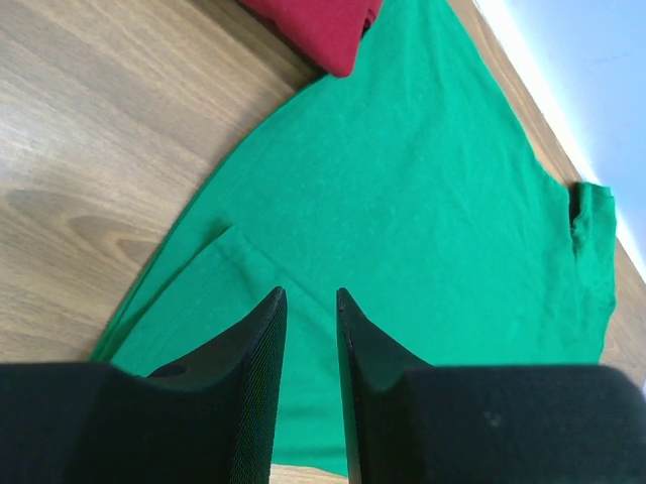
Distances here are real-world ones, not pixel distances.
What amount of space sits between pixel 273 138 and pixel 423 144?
136 mm

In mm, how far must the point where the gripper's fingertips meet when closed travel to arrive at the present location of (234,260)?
102

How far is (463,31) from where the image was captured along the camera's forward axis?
0.329 meters

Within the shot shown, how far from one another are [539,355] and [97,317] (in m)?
0.474

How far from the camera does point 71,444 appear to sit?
31 mm

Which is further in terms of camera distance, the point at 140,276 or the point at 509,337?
the point at 509,337

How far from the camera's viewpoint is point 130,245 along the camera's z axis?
207 millimetres

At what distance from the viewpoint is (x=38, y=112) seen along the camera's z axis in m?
0.179

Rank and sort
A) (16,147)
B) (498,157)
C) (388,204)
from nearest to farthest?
1. (16,147)
2. (388,204)
3. (498,157)

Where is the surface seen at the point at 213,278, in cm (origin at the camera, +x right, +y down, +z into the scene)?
(-6.6, 1.9, 23.2)

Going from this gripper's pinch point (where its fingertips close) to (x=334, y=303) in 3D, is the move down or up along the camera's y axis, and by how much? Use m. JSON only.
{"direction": "down", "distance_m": 0.022}

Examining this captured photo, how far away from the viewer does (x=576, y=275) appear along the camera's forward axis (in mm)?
496

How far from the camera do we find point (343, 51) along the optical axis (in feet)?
0.699

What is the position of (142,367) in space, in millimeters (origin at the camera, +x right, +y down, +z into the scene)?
(-100, 66, 214)

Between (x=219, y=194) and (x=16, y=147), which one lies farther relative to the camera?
(x=219, y=194)

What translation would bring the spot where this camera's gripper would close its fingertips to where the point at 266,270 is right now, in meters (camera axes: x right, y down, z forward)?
(-0.031, -0.004, 0.103)

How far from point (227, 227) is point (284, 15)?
11.7 cm

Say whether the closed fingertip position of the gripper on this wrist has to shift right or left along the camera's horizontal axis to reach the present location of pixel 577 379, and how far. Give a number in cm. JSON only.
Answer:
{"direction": "right", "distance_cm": 2.7}

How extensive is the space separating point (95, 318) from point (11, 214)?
62 millimetres

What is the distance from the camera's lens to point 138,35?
19.8 centimetres

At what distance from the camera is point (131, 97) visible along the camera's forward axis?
19.9cm

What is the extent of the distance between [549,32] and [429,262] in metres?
0.250

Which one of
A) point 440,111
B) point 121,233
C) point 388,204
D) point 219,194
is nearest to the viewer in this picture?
point 121,233

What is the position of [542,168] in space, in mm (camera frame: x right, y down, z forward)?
(235, -85, 425)

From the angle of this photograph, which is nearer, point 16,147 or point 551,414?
point 551,414

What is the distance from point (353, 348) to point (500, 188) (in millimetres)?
351

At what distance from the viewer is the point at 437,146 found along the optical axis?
329mm
